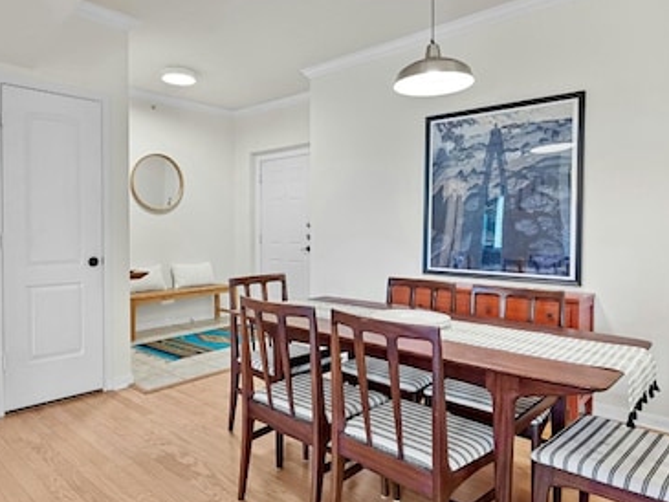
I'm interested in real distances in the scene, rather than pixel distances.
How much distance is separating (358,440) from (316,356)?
326 millimetres

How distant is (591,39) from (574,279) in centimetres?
145

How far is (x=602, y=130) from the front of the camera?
313cm

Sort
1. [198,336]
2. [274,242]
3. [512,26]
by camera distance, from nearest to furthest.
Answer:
[512,26] → [198,336] → [274,242]

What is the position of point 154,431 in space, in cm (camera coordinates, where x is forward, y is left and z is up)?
(281, 102, -101)

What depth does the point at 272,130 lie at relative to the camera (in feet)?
19.5

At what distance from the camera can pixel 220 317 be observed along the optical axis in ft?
20.1

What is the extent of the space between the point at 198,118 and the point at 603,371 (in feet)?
17.5

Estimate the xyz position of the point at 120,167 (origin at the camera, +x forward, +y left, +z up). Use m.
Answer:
(3.44, 1.51, 0.58)

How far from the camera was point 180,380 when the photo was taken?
368cm

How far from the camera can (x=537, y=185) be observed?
335 cm

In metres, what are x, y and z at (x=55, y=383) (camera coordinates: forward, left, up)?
(3.19, 1.81, -0.86)

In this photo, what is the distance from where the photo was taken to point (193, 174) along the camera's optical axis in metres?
5.96

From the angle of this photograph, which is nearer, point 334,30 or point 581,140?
point 581,140

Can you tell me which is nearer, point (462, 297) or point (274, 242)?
point (462, 297)

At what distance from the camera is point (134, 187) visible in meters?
5.36

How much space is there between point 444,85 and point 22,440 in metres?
2.87

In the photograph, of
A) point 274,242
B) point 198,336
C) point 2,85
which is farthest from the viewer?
point 274,242

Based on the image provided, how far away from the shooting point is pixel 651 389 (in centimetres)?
194

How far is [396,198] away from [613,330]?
1.73 metres

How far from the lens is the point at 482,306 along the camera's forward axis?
3.16m

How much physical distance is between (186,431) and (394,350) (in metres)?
1.76

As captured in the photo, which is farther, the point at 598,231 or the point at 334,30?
the point at 334,30
